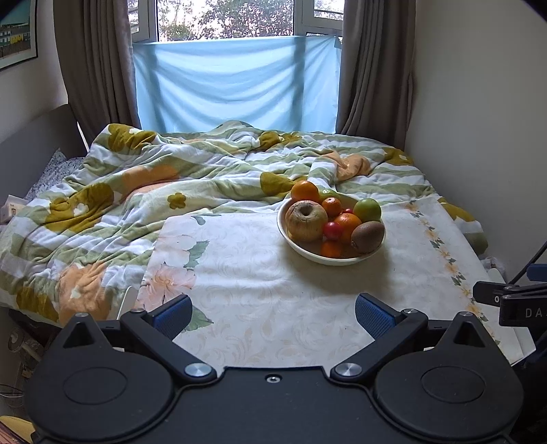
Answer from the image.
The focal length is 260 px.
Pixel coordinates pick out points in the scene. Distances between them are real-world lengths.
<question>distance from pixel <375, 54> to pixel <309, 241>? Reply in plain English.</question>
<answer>Straight-line distance, pixel <375, 54> to pixel <309, 241>: 1314 millimeters.</answer>
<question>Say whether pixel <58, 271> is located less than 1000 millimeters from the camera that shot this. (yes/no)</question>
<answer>yes</answer>
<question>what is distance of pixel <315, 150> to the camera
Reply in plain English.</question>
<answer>Pixel <315, 150> sits 1100 millimeters from the camera.</answer>
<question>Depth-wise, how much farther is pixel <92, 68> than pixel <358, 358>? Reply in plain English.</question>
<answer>Relative to the camera, pixel <92, 68> is deeper than pixel <358, 358> by 858 millimeters.</answer>
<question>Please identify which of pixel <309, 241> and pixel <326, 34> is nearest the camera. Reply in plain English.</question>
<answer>In the comparison between pixel <309, 241> and pixel <326, 34>, the closer to the camera is pixel <309, 241>.</answer>
